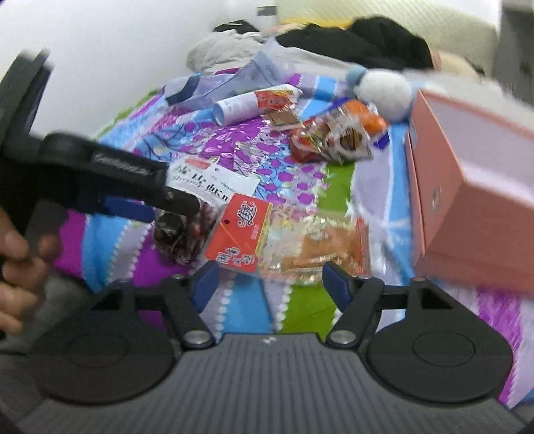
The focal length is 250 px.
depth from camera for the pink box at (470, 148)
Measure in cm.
36.0
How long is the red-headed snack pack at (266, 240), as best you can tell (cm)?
15.8
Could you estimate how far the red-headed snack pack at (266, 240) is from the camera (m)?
0.242
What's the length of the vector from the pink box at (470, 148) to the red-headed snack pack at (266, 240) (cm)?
43.8
